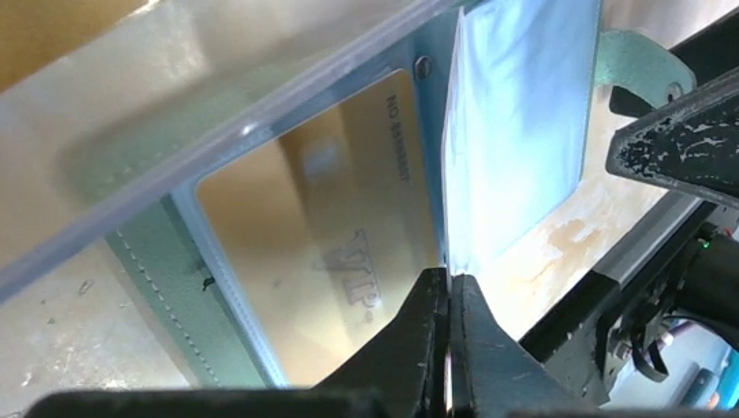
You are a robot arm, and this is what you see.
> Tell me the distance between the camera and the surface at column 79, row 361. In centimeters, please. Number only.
12.5
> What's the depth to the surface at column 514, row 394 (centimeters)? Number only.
7.3
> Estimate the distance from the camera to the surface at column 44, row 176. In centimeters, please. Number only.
10.4
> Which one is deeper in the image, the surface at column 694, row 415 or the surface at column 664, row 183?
surface at column 664, row 183
